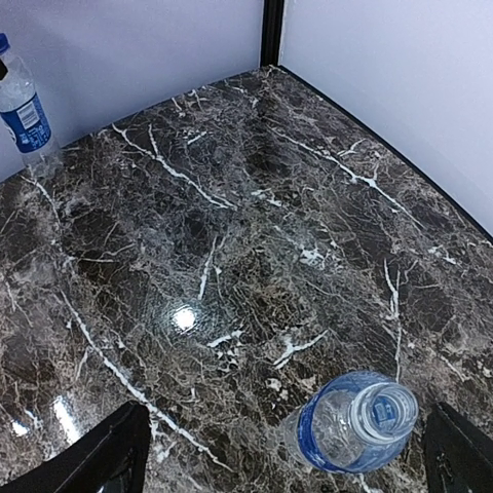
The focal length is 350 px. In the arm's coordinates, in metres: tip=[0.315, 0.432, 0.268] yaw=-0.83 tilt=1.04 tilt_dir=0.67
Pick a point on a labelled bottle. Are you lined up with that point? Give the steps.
Labelled bottle: pixel (355, 423)
Spot straight below the gripper: (257, 446)
Offset right in the picture ~ 0.040 m
Offset up in the picture ~ 0.005 m
Picture right, in the arm's axes = (cos(yaw), sin(yaw)) = (cos(-0.83), sin(-0.83)) = (0.675, -0.738)
Picture up, in the arm's axes = (-sin(yaw), cos(yaw)) = (0.738, 0.675)
Move = offset right * picture right + offset up * picture up = 0.040 * (0.675, -0.738) + 0.005 * (0.738, 0.675) = (0.031, -0.026) m
Goal = tip + move = (0.315, 0.432) + (0.031, -0.026) = (0.346, 0.406) m
Length of the move = sqrt(0.031**2 + (-0.026)**2) = 0.040 m
Lined up (within 0.02 m)? 0.040 >= 0.02, so no
